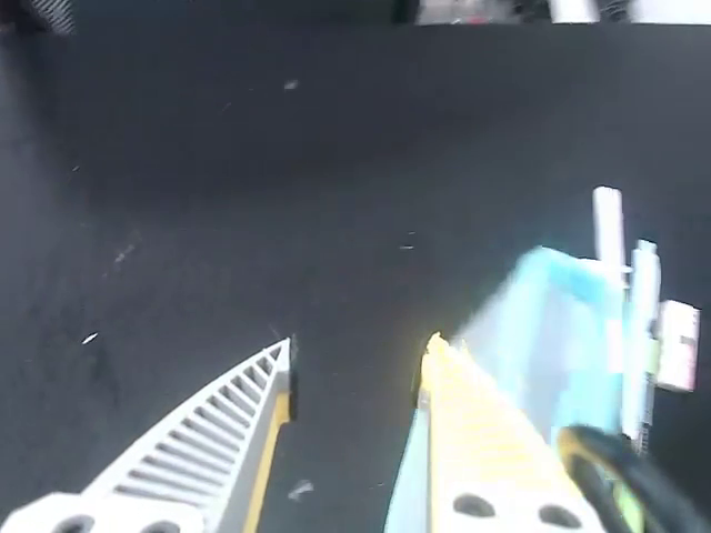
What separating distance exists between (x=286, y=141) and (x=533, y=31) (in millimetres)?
242

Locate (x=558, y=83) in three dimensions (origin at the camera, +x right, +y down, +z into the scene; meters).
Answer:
(0.182, -0.150, 0.431)

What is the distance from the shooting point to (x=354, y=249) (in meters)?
0.384

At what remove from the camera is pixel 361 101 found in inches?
16.80

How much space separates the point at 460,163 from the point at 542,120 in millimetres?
81

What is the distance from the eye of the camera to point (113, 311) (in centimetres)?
36.9

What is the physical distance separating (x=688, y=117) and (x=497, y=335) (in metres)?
0.254

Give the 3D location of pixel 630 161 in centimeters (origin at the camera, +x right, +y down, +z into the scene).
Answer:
(23.0, -7.9, 40.8)

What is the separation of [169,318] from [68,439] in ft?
0.331

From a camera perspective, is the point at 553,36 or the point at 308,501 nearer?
the point at 308,501

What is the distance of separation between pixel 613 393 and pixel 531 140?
0.203m

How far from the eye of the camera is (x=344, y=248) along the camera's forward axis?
38.4 centimetres

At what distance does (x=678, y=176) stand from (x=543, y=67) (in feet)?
0.461

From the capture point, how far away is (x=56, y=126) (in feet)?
1.381

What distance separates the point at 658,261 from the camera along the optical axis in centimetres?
38.2

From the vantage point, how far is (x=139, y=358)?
358 mm

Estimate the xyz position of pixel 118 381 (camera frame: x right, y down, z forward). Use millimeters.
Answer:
(-156, 84, 353)

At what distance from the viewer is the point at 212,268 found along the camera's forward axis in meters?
0.380

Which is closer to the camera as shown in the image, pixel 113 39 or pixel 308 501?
pixel 308 501

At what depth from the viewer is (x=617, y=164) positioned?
1.335 feet
